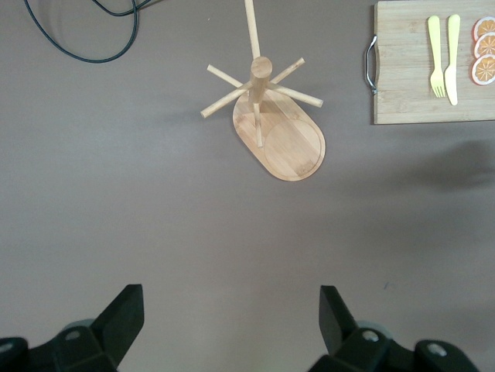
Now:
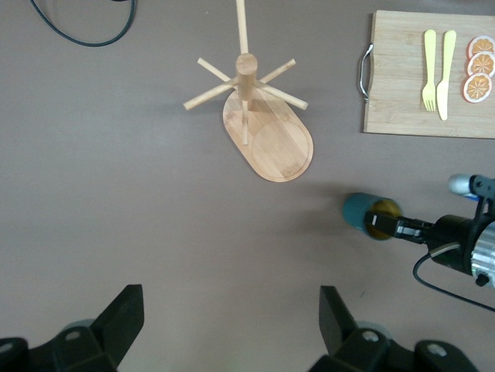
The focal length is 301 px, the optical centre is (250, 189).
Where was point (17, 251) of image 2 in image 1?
[41, 270]
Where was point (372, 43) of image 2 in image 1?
[376, 35]
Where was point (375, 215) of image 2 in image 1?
moved
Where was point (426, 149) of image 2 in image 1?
[438, 135]
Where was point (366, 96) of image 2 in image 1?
[374, 88]
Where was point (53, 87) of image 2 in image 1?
[64, 106]
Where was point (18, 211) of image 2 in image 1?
[39, 230]
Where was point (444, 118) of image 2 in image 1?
[454, 103]
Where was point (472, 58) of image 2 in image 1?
[479, 40]
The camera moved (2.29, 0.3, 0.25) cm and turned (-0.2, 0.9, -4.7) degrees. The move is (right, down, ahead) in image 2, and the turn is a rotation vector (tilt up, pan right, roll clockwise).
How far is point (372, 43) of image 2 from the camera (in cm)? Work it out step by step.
Same point in image 1: (376, 35)
Lens distortion: small
Without the rotation = (376, 35) rotated by (0.2, -0.9, 4.7) degrees = (383, 45)
Disparity in x = 383 - 372 = 11 px
Pixels from centre = 383 - 250 = 133 px
Depth = (focal length · move right - pixels from centre · move ahead) / disparity = (301 · 2.29 - 133 · 0.25) / 11 = (689.29 - 33.25) / 11 = 656.04 / 11 = 59.6 cm
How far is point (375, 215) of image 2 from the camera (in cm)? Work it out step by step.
Same point in image 1: it moved, so can't triangulate
Depth ≈ 48.8 cm
